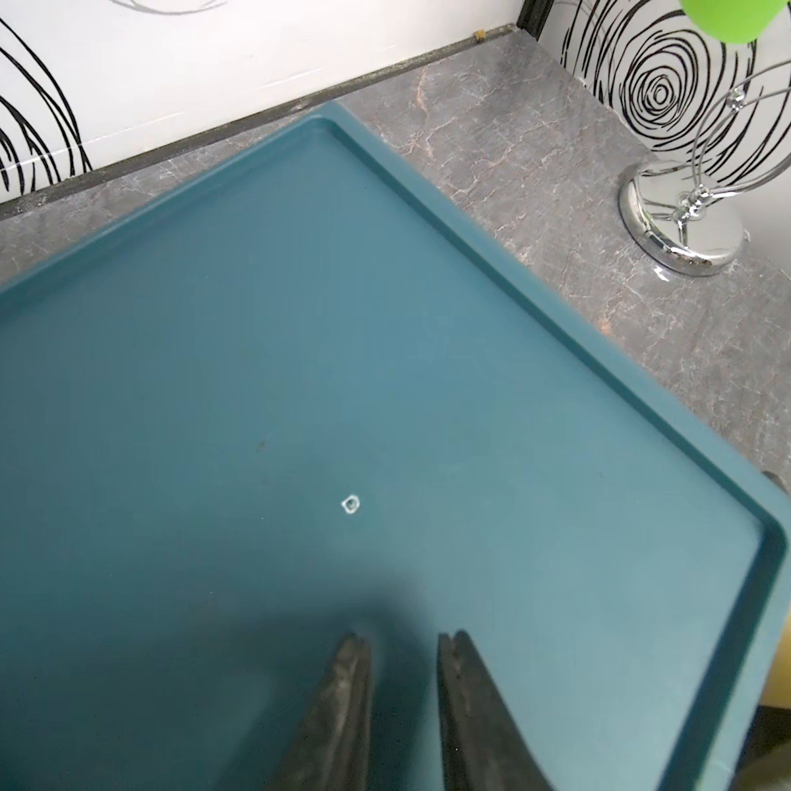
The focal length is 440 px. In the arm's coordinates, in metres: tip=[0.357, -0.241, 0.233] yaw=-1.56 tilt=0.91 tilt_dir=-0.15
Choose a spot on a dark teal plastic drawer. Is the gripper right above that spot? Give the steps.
Dark teal plastic drawer: at (80, 569)
Spot straight below the gripper: (403, 650)
Error right in the image ≈ -0.071 m
Error up in the image ≈ 0.015 m
Image right, in the arm's axes = (cos(yaw), sin(yaw)) = (cos(-1.56), sin(-1.56)) = (0.011, -1.000)
Image up, in the arm's axes = (-sin(yaw), cos(yaw)) = (1.000, 0.011)
Move = error right × image right + error up × image up = -0.071 × (0.011, -1.000) + 0.015 × (1.000, 0.011) = (0.014, 0.071) m
New position = tip + move = (0.357, -0.241) + (0.014, 0.071) = (0.371, -0.170) m
Length of the move = √(0.014² + 0.071²) = 0.072 m
Lined up (within 0.02 m)? 0.072 ≥ 0.02, so no
